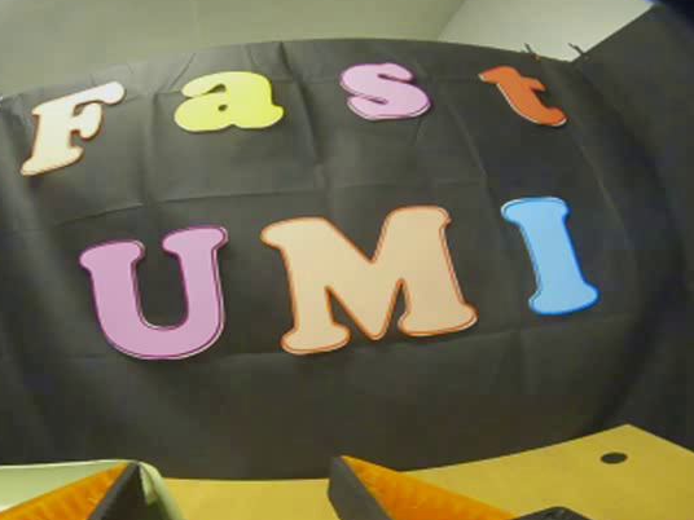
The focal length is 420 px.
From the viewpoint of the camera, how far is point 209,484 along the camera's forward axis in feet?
2.225

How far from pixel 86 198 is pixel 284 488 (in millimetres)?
800

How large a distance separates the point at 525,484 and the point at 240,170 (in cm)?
85.6

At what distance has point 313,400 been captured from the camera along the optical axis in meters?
0.710

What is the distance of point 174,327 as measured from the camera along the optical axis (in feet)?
2.310

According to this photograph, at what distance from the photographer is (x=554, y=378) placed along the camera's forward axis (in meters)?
0.730

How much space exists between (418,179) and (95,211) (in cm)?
66.4

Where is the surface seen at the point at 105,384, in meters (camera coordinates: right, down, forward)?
(-0.489, 0.292, 0.696)

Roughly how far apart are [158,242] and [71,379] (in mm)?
401

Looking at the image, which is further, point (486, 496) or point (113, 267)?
point (113, 267)

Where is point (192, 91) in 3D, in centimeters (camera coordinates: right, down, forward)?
(-32.9, -46.3, 83.8)

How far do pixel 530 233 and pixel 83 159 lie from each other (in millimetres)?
961

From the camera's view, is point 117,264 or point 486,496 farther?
point 117,264

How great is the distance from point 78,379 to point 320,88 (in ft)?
2.989

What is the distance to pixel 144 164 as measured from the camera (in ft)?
2.482

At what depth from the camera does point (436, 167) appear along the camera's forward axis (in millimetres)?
806

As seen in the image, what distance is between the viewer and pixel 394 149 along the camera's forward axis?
810mm

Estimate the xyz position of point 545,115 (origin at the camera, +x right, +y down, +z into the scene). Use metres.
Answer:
(0.520, -0.409, 0.880)

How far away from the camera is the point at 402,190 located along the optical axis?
30.92 inches

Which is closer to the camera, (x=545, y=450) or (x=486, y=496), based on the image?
(x=486, y=496)

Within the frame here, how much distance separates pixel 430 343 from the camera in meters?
0.722
